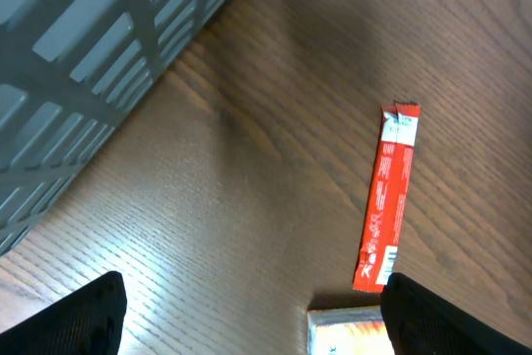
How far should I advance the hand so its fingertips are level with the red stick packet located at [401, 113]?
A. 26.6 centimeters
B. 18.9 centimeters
B
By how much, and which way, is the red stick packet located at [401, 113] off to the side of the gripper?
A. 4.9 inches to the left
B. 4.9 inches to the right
B
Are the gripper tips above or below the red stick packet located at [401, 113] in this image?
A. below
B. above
A
